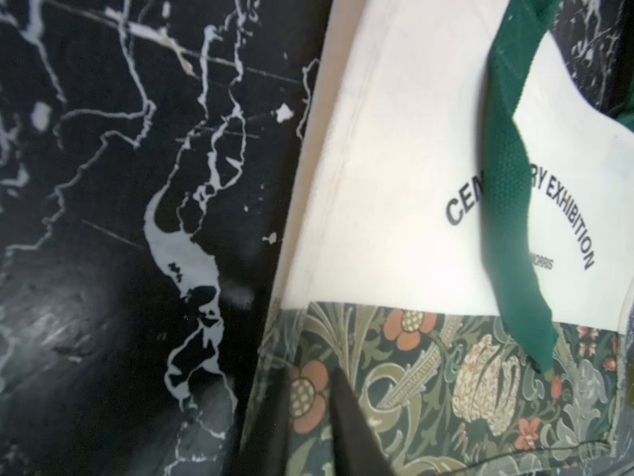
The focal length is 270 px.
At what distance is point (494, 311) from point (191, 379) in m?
0.158

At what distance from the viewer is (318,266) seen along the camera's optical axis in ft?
0.322

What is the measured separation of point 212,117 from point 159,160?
21mm

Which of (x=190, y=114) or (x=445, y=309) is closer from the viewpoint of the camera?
(x=190, y=114)

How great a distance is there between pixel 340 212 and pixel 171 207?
0.057 m

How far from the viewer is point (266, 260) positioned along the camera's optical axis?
0.324 feet

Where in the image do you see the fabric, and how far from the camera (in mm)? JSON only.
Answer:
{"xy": [392, 164], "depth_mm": 105}

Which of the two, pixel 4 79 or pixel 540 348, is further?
pixel 540 348

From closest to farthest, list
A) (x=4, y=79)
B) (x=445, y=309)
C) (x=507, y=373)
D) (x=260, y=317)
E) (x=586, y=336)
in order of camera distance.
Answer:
(x=4, y=79) < (x=260, y=317) < (x=445, y=309) < (x=507, y=373) < (x=586, y=336)

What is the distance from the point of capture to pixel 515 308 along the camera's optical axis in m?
0.159

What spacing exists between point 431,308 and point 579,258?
0.511 ft

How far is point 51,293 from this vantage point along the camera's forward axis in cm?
7.1

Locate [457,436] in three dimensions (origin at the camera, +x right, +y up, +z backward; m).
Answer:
(0.079, -0.105, -0.154)

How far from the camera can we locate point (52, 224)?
0.226 ft

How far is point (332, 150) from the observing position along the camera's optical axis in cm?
9.3

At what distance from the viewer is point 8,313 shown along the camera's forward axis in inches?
2.67

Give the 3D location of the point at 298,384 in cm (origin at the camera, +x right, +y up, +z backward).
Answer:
(-0.7, -5.0, -9.8)

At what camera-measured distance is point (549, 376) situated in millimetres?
196
